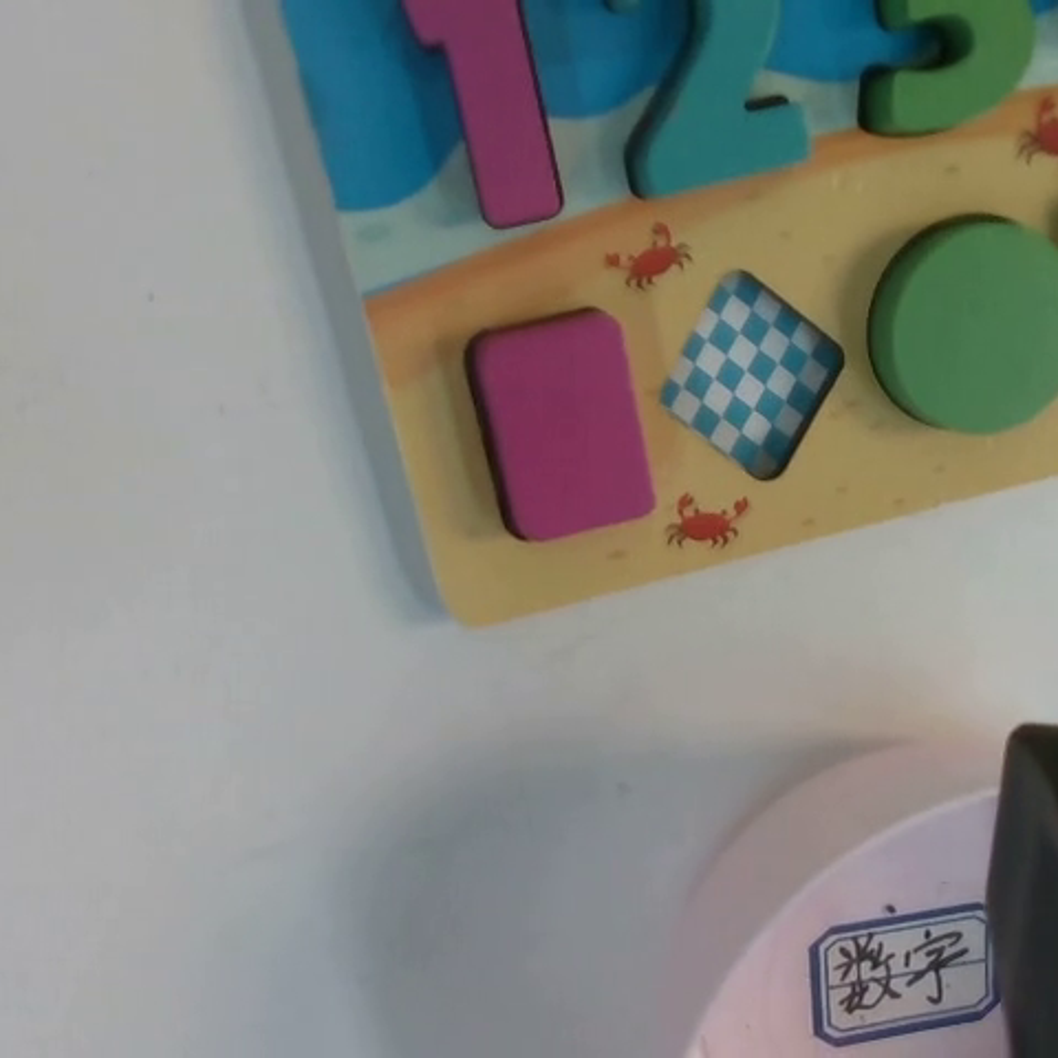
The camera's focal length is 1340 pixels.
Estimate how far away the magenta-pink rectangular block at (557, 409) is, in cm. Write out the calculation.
Physical size ≈ 3.3 cm
Opposite edges: (538, 323), (585, 529)
Size in pixels = √((585 - 538)² + (529 - 323)²) = 211 px
Depth = focal length × physical size / size in pixels = 1340 × 3.3 / 211 = 21.0 cm
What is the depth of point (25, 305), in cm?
21.1
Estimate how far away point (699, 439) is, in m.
0.221
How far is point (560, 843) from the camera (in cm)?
24.3
